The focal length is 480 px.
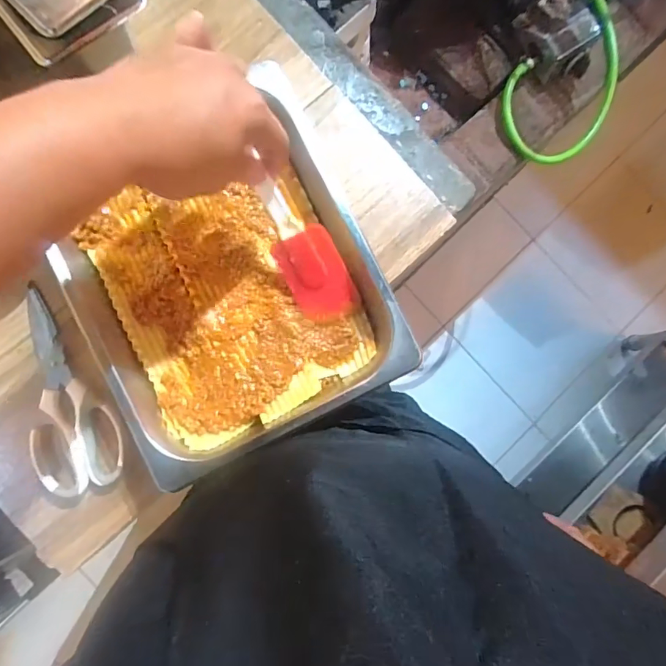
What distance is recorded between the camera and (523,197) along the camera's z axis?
1449 mm

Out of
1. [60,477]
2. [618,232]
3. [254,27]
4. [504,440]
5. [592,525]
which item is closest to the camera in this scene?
[60,477]

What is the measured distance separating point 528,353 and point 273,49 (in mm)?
1174

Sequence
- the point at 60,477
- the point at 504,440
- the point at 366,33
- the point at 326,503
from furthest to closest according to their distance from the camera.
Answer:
the point at 504,440, the point at 366,33, the point at 60,477, the point at 326,503

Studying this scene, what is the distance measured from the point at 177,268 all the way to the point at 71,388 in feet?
0.50

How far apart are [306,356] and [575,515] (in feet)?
2.59

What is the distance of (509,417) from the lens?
1423mm

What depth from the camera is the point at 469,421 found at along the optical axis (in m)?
1.45

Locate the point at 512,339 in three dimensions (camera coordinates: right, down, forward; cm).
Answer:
(53.8, 1.8, 142.9)

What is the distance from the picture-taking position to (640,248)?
158.8cm

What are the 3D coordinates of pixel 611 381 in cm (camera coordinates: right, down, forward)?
(78.8, 13.6, 134.1)

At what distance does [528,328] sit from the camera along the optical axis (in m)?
1.42

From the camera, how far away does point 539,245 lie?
4.812 ft

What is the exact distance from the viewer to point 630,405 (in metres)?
1.31

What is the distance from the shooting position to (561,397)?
139.4 centimetres

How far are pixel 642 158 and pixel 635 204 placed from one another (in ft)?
0.47

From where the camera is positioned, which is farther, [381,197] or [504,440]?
[504,440]

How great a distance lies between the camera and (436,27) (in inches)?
32.84

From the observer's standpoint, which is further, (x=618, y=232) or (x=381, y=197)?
(x=618, y=232)

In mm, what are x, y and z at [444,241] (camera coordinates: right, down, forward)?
(334, -271, 1423)

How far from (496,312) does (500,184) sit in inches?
15.32

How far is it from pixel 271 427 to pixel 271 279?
147 millimetres

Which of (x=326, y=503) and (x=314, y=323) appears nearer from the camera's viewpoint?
(x=326, y=503)
